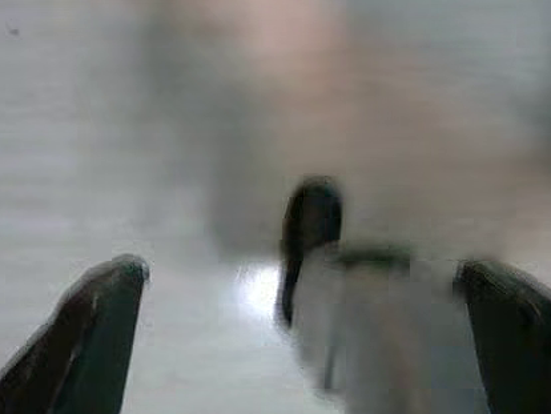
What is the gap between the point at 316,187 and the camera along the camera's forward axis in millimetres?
632

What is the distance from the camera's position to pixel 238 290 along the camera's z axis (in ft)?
2.074

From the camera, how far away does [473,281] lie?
10.8 centimetres

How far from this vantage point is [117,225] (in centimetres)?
62.6

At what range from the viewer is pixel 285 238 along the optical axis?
2.065 ft

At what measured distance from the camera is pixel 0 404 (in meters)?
0.069
